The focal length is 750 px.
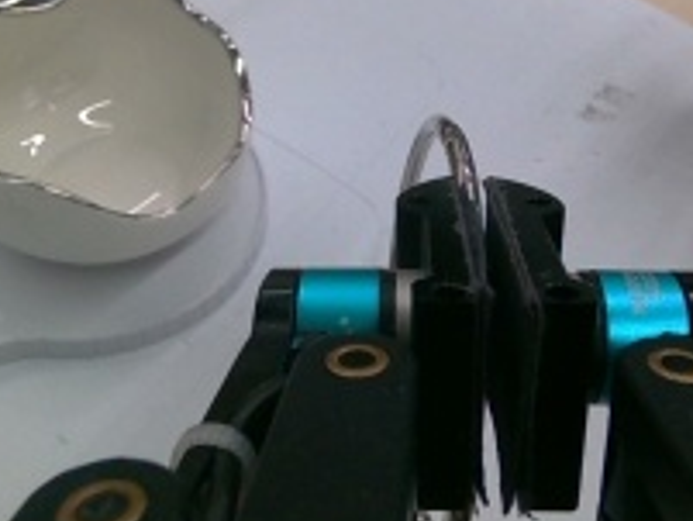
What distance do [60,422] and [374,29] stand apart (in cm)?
31.9

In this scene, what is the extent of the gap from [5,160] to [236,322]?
0.128 meters

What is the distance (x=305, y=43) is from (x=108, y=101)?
0.158 m

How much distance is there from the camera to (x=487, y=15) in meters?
0.532

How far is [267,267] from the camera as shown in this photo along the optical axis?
0.385m

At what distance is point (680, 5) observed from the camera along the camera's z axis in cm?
60.4

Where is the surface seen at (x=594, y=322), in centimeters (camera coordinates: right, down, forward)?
(2.7, 0.7, 7.9)

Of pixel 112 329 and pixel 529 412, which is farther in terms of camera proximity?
pixel 112 329

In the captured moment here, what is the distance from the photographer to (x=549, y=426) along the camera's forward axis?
83 millimetres

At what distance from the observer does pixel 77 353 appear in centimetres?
34.3

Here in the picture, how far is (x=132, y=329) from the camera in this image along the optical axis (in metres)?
0.343

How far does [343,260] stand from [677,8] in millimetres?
411

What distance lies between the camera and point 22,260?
35.3 cm

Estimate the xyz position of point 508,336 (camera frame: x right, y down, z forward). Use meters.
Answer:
(0.019, 0.009, 0.086)

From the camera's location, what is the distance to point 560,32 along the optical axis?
1.751ft

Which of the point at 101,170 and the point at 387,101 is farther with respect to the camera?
the point at 387,101

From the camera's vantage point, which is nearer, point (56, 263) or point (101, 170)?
point (56, 263)
